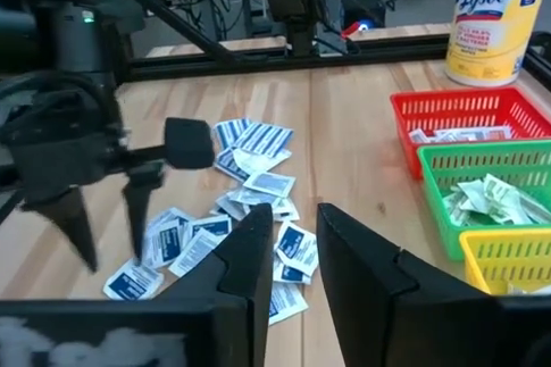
[request] If this photo were rotated 180 degrees, would the yellow bin at pixel (531, 258) end up right of centre?
[reply] No
[request] If arms enter from the left and right edges of the photo and the nearer arm always does the grasp, should the left arm take the yellow bin at pixel (531, 258)?
[reply] No
